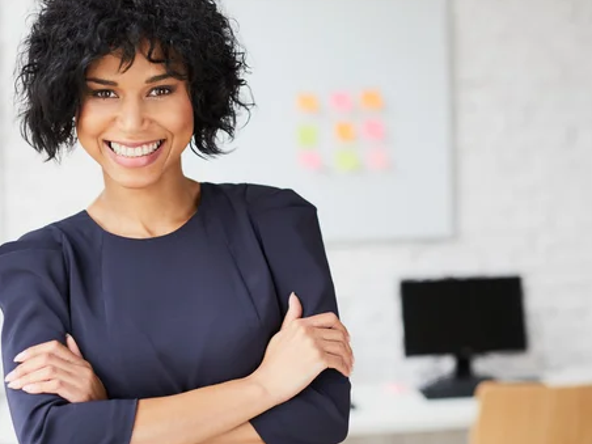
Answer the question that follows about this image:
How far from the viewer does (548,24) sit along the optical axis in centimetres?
398

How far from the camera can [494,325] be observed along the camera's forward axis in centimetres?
382

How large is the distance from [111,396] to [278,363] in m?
0.24

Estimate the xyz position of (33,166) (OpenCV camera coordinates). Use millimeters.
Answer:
(-1037, -217, 3580)

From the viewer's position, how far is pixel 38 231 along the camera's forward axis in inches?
51.1

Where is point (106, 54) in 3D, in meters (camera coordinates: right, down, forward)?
(-0.25, -0.22, 1.19)

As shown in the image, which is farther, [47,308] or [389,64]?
[389,64]

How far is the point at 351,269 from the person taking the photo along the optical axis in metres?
3.84

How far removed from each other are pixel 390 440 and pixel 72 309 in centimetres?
290

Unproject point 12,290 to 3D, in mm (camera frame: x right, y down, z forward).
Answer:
(-396, 95, 1266)

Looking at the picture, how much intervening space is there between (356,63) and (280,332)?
264cm

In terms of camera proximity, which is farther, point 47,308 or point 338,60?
point 338,60

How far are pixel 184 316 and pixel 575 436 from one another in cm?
211

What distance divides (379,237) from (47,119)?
2.71 m

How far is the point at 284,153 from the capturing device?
374 cm

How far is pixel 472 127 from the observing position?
3.93 meters

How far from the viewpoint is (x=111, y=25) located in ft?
3.86

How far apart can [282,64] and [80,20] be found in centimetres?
258

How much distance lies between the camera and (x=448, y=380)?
12.0 feet

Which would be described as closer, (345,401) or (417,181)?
(345,401)

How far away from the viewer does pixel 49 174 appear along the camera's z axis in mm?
3592
